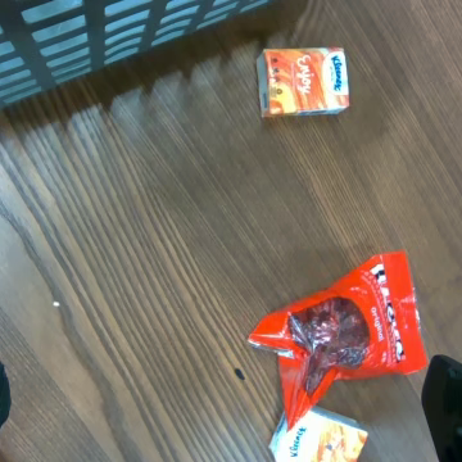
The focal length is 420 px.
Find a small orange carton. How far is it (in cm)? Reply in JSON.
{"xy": [302, 72], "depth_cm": 34.6}
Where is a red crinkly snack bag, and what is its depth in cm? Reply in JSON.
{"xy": [342, 335], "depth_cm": 34.2}
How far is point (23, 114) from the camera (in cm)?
32.9
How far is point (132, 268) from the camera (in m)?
0.348
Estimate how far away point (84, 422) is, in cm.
34.3
